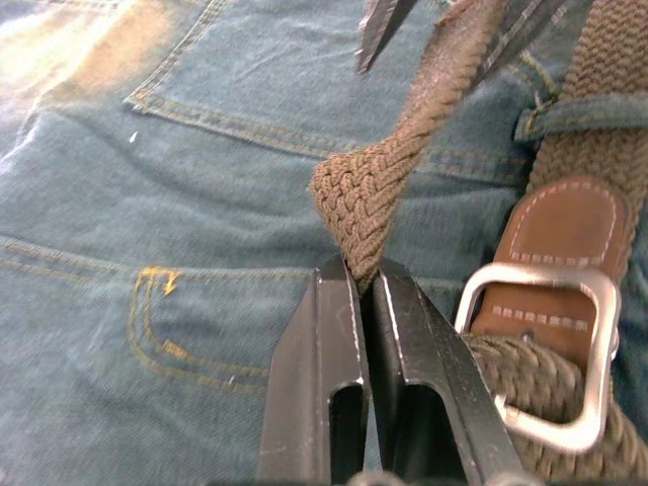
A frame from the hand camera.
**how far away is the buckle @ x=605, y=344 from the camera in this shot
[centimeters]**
roughly 9.7 cm

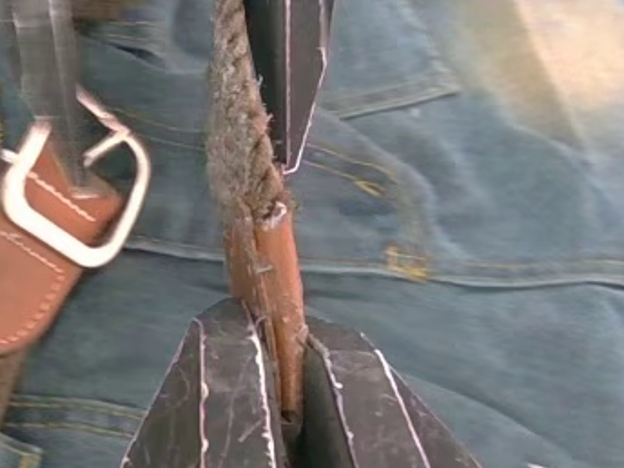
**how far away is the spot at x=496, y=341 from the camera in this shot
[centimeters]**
roughly 27.5 cm

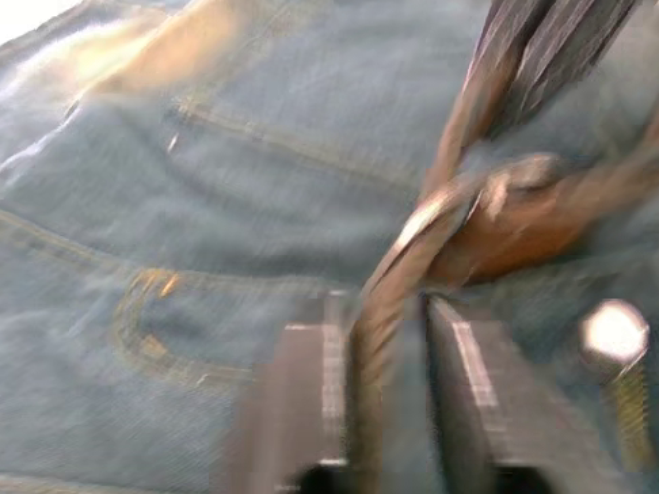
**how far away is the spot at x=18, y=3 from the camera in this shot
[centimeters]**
roughly 45.9 cm

